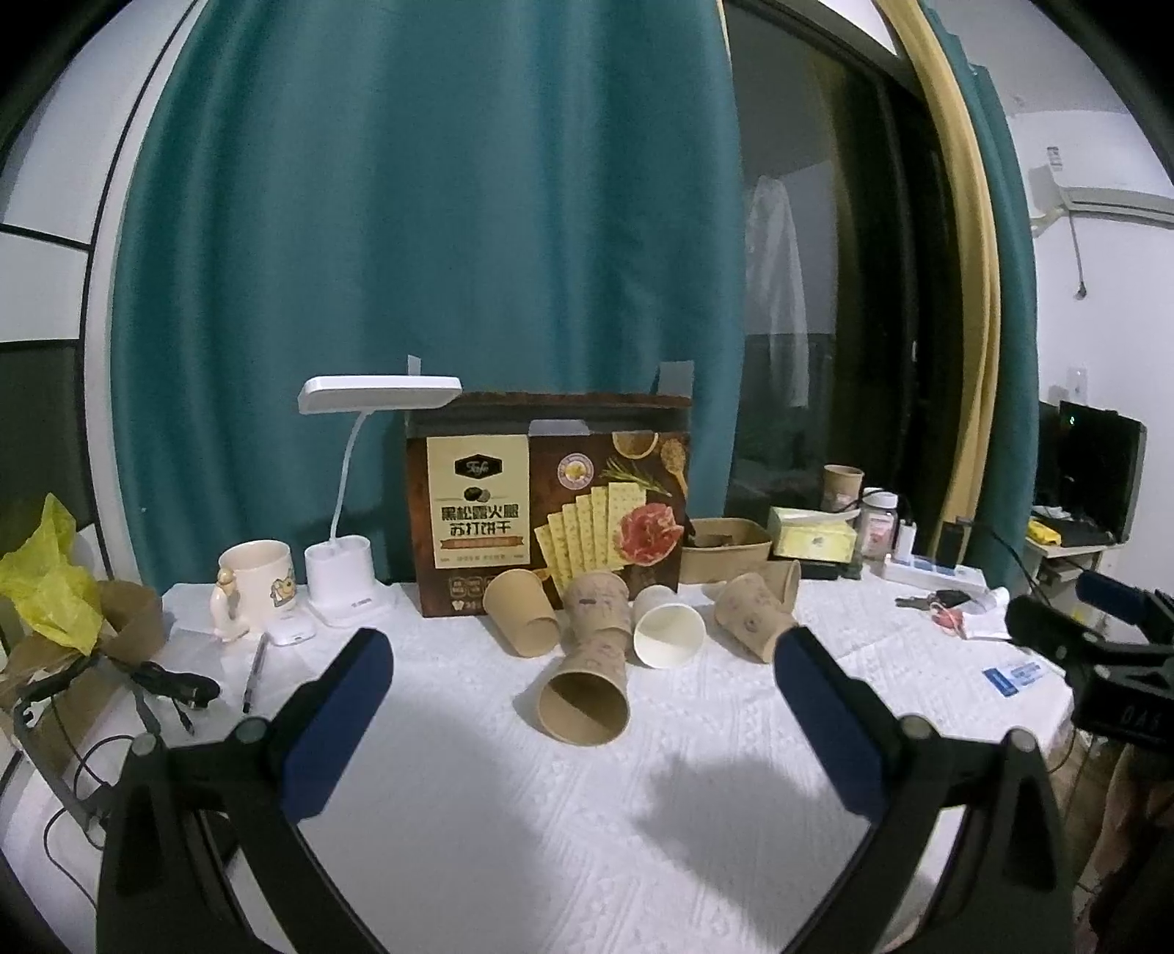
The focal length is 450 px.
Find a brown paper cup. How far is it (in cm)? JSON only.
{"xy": [515, 601], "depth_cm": 45.8}
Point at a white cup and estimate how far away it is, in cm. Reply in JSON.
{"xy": [670, 630], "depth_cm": 43.3}
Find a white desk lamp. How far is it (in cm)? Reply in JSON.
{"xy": [340, 571], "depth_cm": 48.6}
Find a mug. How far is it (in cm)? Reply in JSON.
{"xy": [254, 588], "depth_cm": 40.5}
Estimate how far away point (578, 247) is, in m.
0.56
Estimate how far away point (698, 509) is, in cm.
69.1
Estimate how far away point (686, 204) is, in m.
0.51
